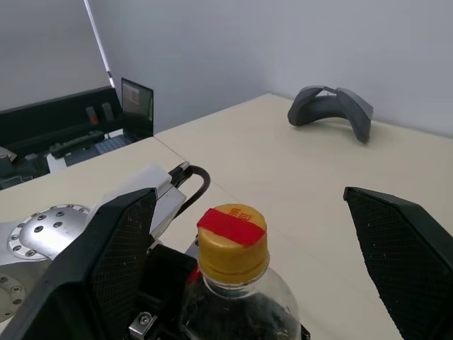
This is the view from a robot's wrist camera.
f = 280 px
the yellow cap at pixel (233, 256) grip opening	2.3 centimeters
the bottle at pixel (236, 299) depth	10.5 centimeters
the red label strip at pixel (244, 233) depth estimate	9.4 centimeters
